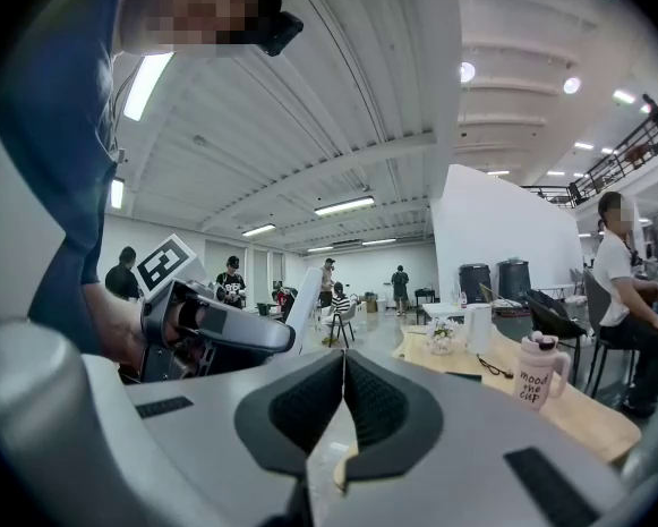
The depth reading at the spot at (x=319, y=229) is 4.50 metres.
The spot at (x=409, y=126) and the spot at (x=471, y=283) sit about 2.72 metres from each other.
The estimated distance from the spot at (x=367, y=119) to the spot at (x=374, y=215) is 2.37 metres.
